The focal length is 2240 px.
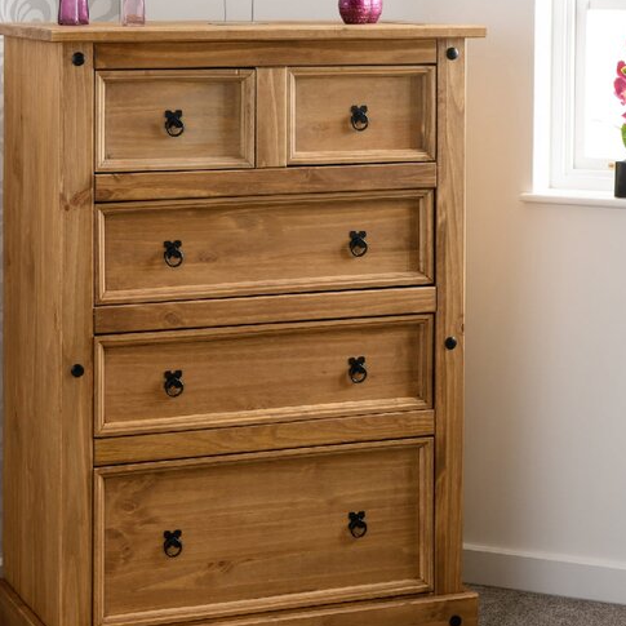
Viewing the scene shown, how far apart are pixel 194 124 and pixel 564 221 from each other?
1.04 m

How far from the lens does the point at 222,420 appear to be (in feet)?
13.0

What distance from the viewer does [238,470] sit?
13.2 feet

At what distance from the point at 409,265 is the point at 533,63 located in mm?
651

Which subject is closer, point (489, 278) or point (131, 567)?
point (131, 567)

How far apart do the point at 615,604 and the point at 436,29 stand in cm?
136

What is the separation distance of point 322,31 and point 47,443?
863mm

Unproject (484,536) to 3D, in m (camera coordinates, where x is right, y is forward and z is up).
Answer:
(0.37, 4.82, -0.48)

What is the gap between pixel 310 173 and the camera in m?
3.92

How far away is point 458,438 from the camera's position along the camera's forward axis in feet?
13.8

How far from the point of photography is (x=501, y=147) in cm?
461

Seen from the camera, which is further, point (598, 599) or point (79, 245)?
point (598, 599)

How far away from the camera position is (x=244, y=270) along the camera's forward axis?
3.93 m

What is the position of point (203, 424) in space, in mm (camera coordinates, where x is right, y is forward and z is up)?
(-194, 3953, -196)

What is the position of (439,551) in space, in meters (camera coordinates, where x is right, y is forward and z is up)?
(0.24, 4.23, -0.45)

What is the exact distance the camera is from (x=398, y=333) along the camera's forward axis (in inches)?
162

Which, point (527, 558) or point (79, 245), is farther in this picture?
point (527, 558)

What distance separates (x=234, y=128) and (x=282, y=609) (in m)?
0.90

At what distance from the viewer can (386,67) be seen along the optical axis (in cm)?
395

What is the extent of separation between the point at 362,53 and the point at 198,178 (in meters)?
0.37

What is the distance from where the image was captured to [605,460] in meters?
4.62
